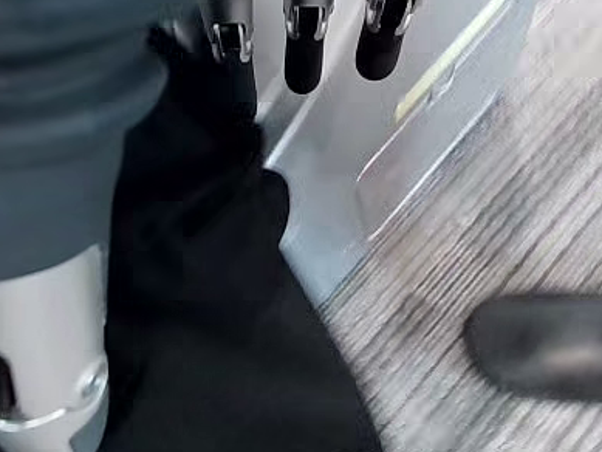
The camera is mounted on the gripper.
<question>Tell me how far it is between the spot at <508, 380> and the spot at <372, 260>. Measure in inches. Digits only.</question>
<answer>5.3</answer>
<question>I need the actual distance from the spot at <102, 245> to the spot at <92, 22>, not the on-screen one. Measure in inches. Digits only.</question>
<answer>1.2</answer>
<question>Which has the larger depth value, the spot at <45, 332> or the spot at <92, 22>?</question>
<answer>spot at <45, 332></answer>
<question>Estimate, in the real 3D scene, the distance from the spot at <553, 273> to the spot at <45, 332>. Measure in inches. Digits only.</question>
<answer>16.7</answer>
<question>Check if the spot at <553, 273> is closer to camera than the spot at <102, 245>. (yes/no)</question>
<answer>No.</answer>
<question>What's the camera's distance to the spot at <488, 276> in inches? Digits only.</question>
<answer>16.3</answer>
